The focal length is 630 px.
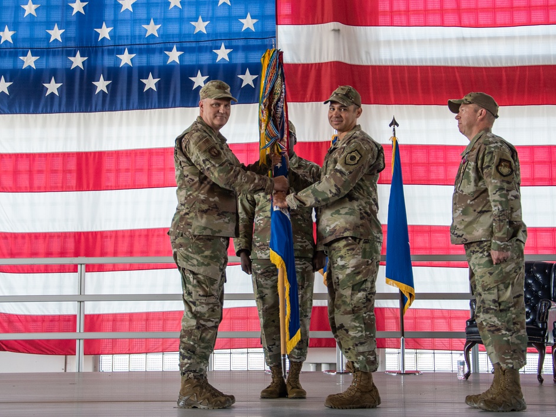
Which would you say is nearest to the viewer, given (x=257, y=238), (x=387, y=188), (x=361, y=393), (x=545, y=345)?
(x=361, y=393)

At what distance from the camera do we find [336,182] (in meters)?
2.86

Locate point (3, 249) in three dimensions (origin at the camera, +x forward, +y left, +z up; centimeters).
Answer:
(612, 267, -40)

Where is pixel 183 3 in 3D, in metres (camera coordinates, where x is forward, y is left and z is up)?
(6.40, 0.96, 2.08)

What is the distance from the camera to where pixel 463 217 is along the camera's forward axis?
2.95m

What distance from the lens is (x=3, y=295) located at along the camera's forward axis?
5991 mm

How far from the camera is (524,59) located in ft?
20.3

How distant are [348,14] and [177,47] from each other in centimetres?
174

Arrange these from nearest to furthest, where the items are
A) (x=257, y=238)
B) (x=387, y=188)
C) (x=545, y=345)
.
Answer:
1. (x=257, y=238)
2. (x=545, y=345)
3. (x=387, y=188)

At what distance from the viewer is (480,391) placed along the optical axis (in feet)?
11.7

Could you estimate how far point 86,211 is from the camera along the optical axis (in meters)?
6.13

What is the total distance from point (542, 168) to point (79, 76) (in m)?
4.62

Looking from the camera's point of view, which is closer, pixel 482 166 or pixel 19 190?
pixel 482 166

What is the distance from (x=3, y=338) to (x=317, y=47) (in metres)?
3.86

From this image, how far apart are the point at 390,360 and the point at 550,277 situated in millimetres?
2111

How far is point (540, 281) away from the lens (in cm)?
466

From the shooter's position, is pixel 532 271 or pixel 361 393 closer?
pixel 361 393

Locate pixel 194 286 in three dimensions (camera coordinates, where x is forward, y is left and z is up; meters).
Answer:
(2.82, 0.37, -0.35)

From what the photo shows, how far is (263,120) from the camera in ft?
10.7

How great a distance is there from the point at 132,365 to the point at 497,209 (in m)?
4.40

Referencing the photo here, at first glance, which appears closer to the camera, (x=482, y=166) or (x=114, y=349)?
(x=482, y=166)

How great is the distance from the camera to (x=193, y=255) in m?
2.84

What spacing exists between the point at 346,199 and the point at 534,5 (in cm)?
448
